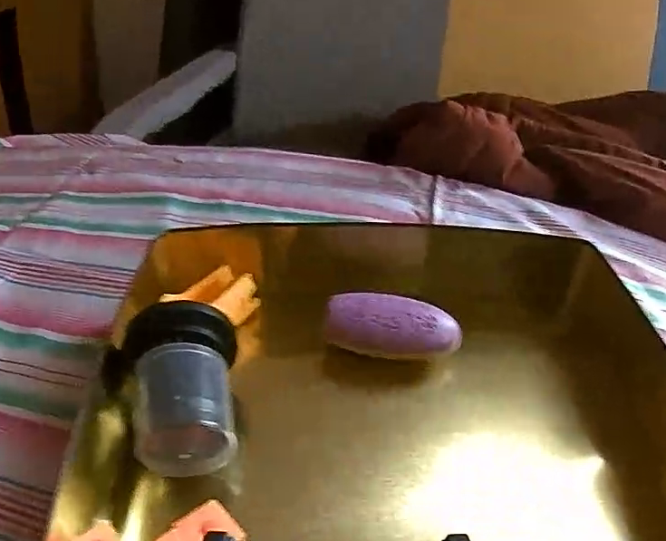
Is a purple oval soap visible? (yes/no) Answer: yes
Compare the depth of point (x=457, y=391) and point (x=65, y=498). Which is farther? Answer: Point (x=457, y=391) is farther.
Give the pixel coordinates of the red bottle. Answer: There isn't a red bottle in this view.
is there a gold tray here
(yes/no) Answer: yes
